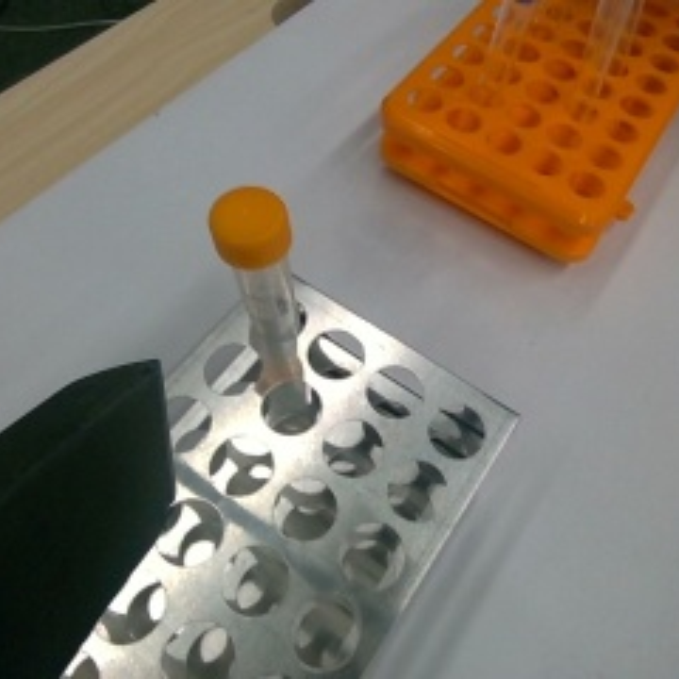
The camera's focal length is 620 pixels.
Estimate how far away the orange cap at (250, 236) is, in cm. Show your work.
True size ≈ 2.1 cm
Opposite edges: (250, 188), (250, 267)
Size in pixels = 267 - 188 = 79 px
Distance = focal length × true size / size in pixels = 620 × 2.1 / 79 = 16.5 cm
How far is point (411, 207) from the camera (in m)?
0.331
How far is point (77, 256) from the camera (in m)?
0.294
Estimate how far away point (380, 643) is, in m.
0.166
